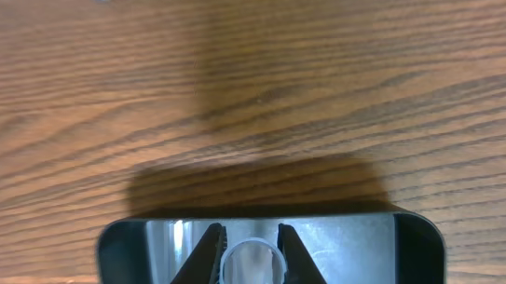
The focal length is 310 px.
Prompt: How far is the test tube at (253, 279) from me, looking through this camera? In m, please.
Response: about 0.071 metres

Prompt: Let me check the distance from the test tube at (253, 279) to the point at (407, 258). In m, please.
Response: about 0.147 metres

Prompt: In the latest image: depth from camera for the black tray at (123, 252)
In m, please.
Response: about 0.187 metres

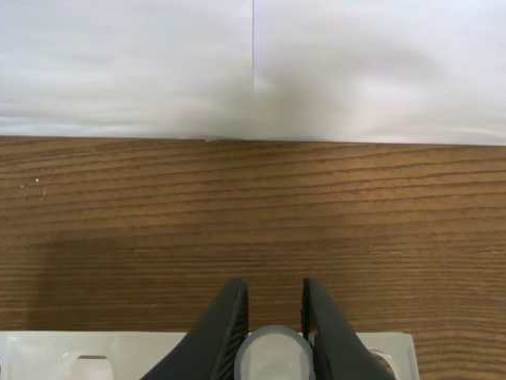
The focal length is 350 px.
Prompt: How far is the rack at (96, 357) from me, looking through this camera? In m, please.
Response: about 0.113 metres

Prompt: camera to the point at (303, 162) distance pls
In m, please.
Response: about 0.259 metres

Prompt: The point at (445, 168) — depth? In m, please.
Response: about 0.256 metres

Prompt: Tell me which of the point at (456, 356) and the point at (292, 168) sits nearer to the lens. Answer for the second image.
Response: the point at (456, 356)

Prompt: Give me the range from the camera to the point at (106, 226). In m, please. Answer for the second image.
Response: about 0.234 metres

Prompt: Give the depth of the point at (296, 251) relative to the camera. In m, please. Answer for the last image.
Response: about 0.225 metres

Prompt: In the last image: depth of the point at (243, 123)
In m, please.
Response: about 0.256 metres

